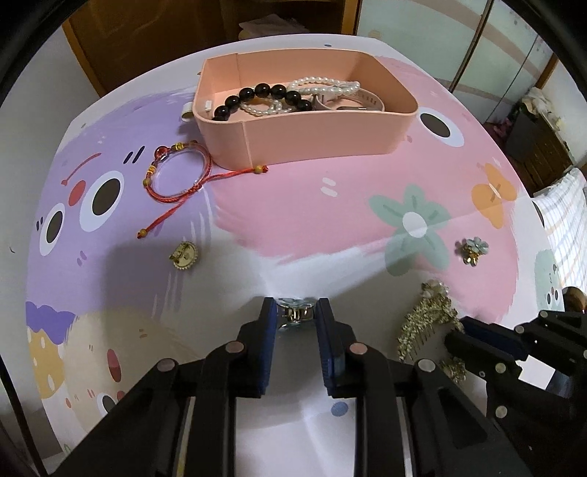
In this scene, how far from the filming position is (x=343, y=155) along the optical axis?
165mm

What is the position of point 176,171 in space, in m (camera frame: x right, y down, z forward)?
(-0.096, -0.064, 0.163)

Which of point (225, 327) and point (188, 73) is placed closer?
point (225, 327)

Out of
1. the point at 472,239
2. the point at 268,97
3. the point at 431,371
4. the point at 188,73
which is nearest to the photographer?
the point at 431,371

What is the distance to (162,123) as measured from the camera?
187mm

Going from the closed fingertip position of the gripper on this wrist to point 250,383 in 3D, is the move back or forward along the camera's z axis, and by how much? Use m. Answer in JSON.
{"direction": "back", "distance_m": 0.065}

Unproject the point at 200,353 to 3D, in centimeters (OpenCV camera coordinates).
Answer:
(-5.6, 6.4, 11.9)

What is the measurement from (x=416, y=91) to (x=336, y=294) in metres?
0.294

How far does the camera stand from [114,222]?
0.148 meters

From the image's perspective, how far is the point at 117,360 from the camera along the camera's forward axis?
113 millimetres

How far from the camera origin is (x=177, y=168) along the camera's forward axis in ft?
0.537

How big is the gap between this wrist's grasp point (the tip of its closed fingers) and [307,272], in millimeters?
24

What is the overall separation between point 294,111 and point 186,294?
17.7 cm

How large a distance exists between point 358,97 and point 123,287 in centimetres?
27.5

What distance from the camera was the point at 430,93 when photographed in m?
0.222

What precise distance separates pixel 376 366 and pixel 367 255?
85 millimetres

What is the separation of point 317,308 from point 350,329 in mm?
26

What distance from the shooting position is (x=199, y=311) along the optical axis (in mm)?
128

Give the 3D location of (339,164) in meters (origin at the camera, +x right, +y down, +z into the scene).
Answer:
(0.037, -0.066, 0.165)

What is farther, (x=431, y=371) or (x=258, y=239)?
(x=258, y=239)

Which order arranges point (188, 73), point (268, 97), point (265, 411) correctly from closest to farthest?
point (265, 411), point (268, 97), point (188, 73)

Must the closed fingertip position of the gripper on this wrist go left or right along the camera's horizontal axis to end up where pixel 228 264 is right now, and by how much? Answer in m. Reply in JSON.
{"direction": "left", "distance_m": 0.039}

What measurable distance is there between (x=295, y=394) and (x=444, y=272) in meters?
0.131

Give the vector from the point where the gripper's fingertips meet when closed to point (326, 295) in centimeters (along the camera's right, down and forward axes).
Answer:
(2.1, -0.7, 0.2)

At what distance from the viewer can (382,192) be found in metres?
0.157

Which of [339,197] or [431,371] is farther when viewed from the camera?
[339,197]

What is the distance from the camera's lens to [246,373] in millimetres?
69
